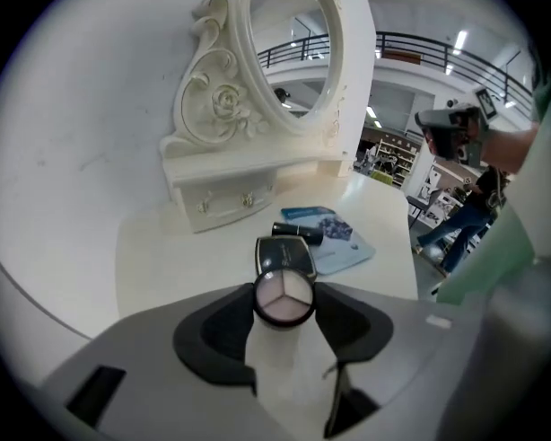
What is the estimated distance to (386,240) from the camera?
8.66 inches

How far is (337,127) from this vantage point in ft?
1.761

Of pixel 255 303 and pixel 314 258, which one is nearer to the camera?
pixel 255 303

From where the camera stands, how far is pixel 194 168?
6.06 inches

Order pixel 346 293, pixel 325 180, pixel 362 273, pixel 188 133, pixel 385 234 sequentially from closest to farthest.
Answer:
pixel 346 293, pixel 362 273, pixel 188 133, pixel 385 234, pixel 325 180

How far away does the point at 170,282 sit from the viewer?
0.418ft

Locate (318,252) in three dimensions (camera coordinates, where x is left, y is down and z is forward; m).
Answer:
(-0.061, 0.047, 0.186)

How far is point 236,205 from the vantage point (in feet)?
0.669

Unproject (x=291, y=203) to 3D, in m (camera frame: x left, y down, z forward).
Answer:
(-0.035, -0.038, 0.301)

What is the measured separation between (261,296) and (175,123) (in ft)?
0.976

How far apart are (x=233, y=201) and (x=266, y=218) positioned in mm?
70

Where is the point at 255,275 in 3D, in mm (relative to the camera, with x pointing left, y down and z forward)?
(24, 64, 152)

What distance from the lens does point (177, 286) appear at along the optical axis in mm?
125

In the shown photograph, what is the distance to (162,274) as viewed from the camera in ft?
0.435

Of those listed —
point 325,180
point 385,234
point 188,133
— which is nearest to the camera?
point 188,133

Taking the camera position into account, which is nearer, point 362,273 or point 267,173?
point 362,273

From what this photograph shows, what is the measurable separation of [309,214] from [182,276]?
0.228 m

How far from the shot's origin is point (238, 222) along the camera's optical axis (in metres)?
0.227

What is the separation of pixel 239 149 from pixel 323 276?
0.299m

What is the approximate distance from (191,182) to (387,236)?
1.131ft

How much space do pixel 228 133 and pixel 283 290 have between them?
0.967 ft

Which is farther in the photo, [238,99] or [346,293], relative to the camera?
[238,99]

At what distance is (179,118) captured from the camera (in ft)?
0.559
